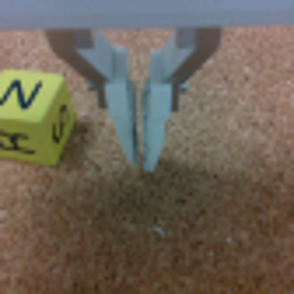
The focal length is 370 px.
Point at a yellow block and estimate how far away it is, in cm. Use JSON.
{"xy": [36, 117], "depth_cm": 17.2}
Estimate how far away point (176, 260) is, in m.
0.162
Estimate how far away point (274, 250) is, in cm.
16.5
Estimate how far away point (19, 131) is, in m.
0.178
